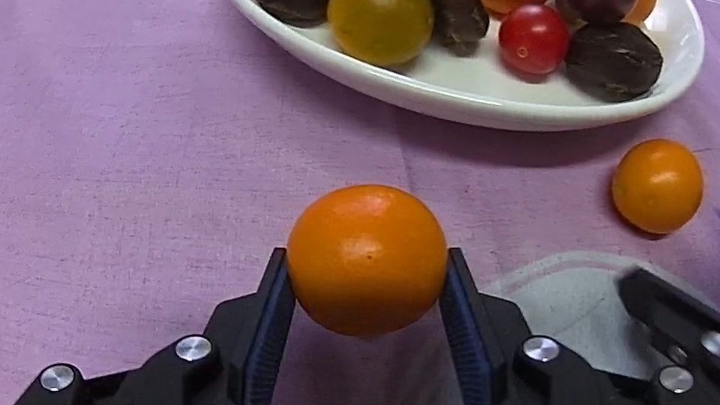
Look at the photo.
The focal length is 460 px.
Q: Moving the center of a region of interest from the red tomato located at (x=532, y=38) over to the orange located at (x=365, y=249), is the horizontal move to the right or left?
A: left
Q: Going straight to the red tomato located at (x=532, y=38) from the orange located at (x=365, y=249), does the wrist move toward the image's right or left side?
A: right
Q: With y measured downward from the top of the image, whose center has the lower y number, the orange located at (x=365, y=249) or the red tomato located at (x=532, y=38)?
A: the red tomato
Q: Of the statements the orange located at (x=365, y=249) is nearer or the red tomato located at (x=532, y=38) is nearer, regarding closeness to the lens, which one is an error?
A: the red tomato is nearer
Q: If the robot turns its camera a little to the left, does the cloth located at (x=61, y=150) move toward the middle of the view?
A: yes
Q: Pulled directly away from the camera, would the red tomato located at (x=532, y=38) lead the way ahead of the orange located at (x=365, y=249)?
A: yes
